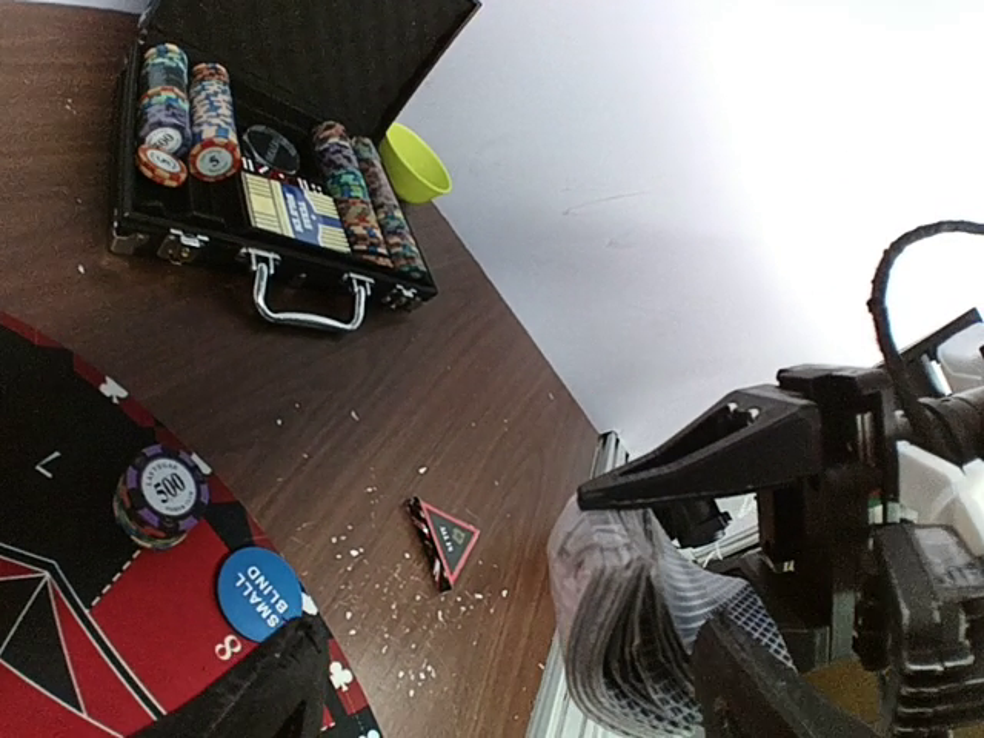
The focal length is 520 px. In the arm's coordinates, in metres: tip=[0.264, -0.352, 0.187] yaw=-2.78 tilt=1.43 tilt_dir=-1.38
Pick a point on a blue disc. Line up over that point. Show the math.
Blue disc: pixel (257, 585)
Where the gripper would land: (204, 716)
Gap right in the picture ≈ 0.003 m
Gap up in the picture ≈ 0.071 m
Picture right, in the arm's axes = (cos(yaw), sin(yaw)) = (cos(-2.78), sin(-2.78)) = (-0.935, -0.354)
Picture up, in the arm's axes = (-sin(yaw), cos(yaw)) = (0.354, -0.935)
Move = gap right * picture right + gap up * picture up = 0.003 * (-0.935, -0.354) + 0.071 * (0.354, -0.935) = (0.022, -0.067) m
Target = tip + move = (0.264, -0.352) + (0.022, -0.067) = (0.286, -0.419) m
Length of the move = sqrt(0.022^2 + (-0.067)^2) = 0.071 m
Lined up already (within 0.02 m)? 0.071 >= 0.02, so no
